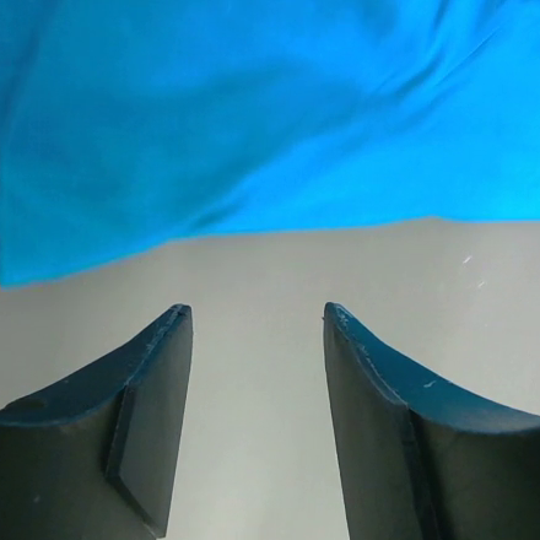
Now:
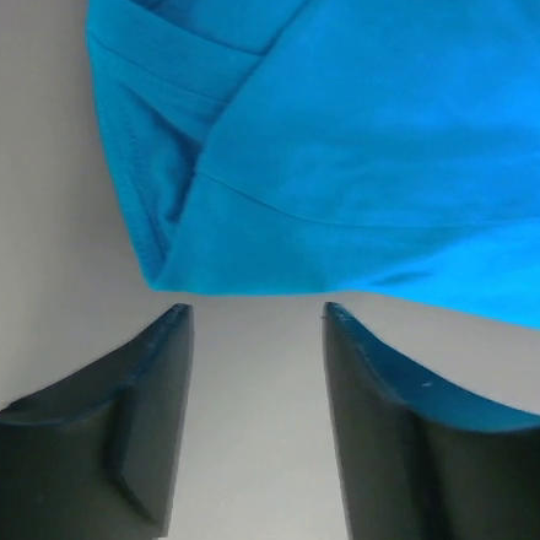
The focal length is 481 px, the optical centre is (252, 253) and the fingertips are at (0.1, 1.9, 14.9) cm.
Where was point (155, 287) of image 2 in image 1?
[4, 285]
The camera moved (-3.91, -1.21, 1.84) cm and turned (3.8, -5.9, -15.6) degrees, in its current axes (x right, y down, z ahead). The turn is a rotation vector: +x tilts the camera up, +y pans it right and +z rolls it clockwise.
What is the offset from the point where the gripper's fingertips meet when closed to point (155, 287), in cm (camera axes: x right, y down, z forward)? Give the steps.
In image 1: (4, 285)
Lens distortion: small
Without the rotation = (4, 285) rotated by (-3.8, 5.9, 15.6) degrees = (59, 256)
Shift in x = 59 - 155 = -96 px
Pixels from centre = 59 - 252 = -193 px
Depth = (focal length · move right - pixels from centre · move ahead) / shift = (481 · (-3.91) - (-193) · 1.84) / (-96) = (-1880.71 - (-355.12)) / (-96) = -1525.59 / (-96) = 15.9 cm
Right of the camera = (x - centre x) · depth / focal length = (155 - 252) · 15.9 / 481 = -3.2 cm
Down from the camera = (y - centre y) · depth / focal length = (287 - 253) · 15.9 / 481 = 1.1 cm
From the fingertips = (right, down, depth) - fingertips = (-3.2, 1.1, 15.9) - (0.1, 1.9, 14.9) = (-3.3, -0.8, 1.0) cm
If I closed now, would that point be between the fingertips? maybe
